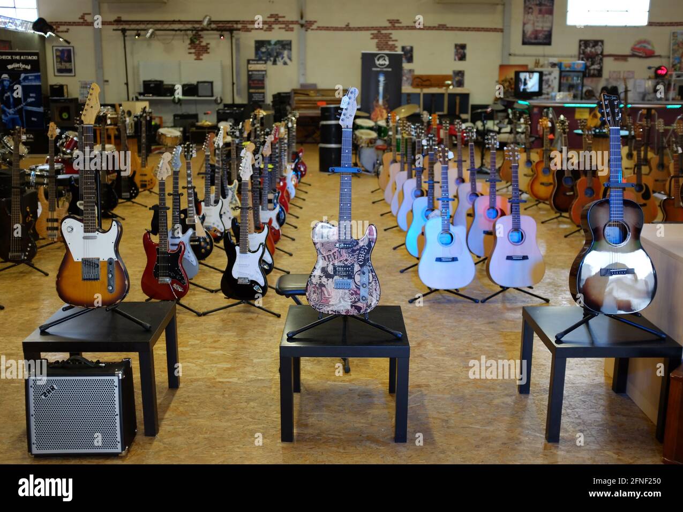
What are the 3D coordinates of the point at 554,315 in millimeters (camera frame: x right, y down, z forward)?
(1040, 291, 3440)

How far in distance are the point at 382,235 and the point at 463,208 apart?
1.33m

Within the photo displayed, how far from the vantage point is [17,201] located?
213 inches

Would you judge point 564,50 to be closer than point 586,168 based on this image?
No

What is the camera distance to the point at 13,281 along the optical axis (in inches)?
221

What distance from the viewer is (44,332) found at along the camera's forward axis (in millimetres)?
3145

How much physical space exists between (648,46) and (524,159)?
9.13 m

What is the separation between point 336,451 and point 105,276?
138 cm

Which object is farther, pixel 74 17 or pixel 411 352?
pixel 74 17

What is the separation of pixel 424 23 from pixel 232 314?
12626 mm

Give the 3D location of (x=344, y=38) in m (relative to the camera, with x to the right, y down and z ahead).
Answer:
(0.06, -4.95, 16.03)

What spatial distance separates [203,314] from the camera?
4837 millimetres

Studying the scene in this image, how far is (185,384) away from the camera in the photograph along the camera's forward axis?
12.3ft

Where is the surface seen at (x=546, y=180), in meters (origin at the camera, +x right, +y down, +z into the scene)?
(2.32, -0.86, 7.96)

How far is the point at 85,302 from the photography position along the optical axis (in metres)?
3.38

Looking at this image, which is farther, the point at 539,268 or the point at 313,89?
the point at 313,89

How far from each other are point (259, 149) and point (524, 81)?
26.9 feet

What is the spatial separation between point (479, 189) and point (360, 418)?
329 cm

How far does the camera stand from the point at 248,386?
3733mm

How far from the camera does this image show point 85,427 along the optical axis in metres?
2.96
